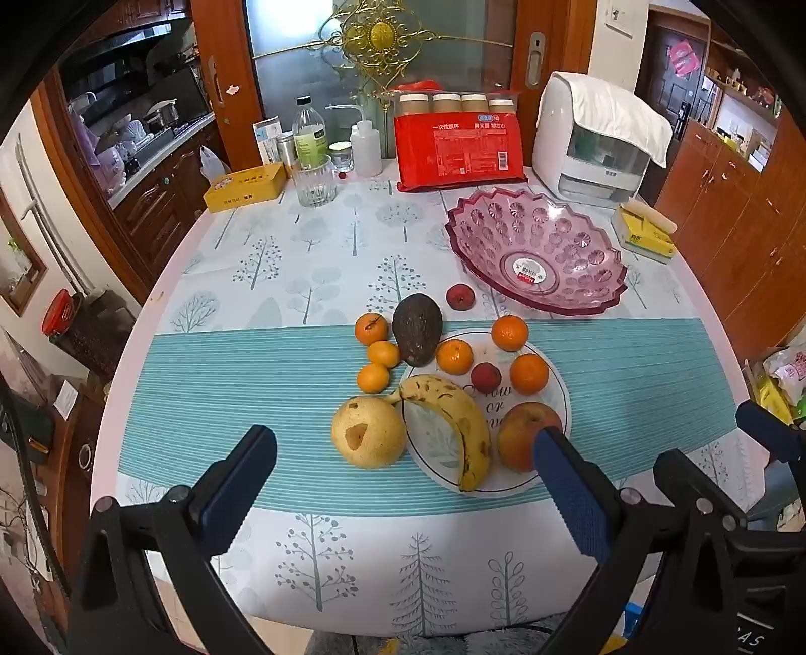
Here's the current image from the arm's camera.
If the picture were flipped upside down, would the yellow pear be above the dark avocado?
(a) no
(b) yes
=> (b)
Would taping a card over the left half of the image leave the red apple mostly uncovered?
(a) yes
(b) no
=> (a)
To grab the red apple, should the gripper move toward the left or right side of the image?
(a) left
(b) right
=> (b)
